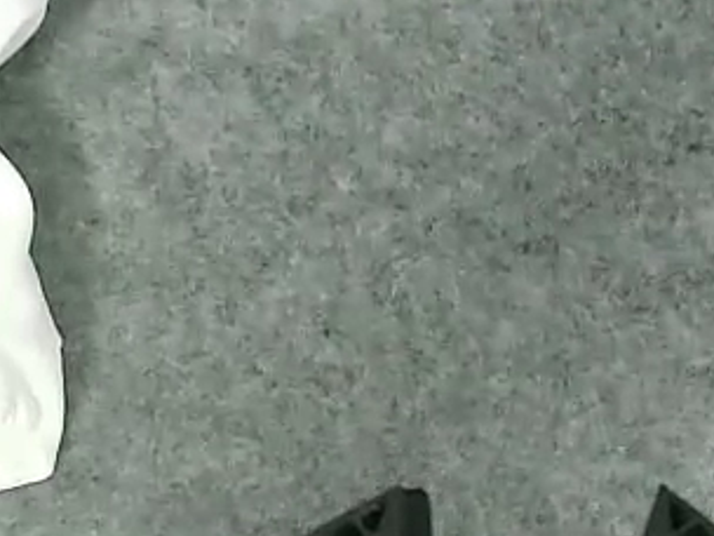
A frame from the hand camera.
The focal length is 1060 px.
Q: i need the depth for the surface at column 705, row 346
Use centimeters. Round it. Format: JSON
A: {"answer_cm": 27}
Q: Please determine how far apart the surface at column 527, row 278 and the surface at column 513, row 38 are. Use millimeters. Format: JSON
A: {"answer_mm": 62}
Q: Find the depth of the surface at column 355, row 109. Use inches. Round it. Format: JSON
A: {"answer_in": 11}
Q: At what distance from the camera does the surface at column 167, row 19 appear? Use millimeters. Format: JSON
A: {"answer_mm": 273}
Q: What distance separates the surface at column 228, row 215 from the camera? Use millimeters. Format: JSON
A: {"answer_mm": 270}
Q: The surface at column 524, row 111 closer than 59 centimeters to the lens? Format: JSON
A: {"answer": true}
